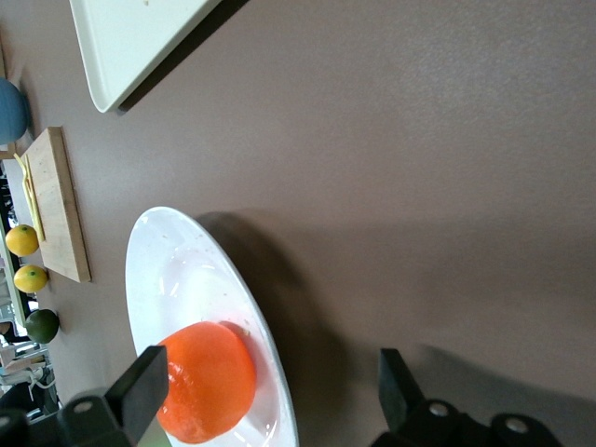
The remaining forward travel before the fingers are even with the plate near (182,281) is 11.9 centimeters.
Counting only the direction the gripper points, the orange near (211,376) is ahead of the jaw tips by 4.0 centimeters.
Pointing the fingers straight at the plate near (182,281) calls for a shift of 8.0 centimeters left and 0.2 centimeters up.
Measured sideways from the fingers, the position of the orange near (211,376) is 4.0 centimeters left.
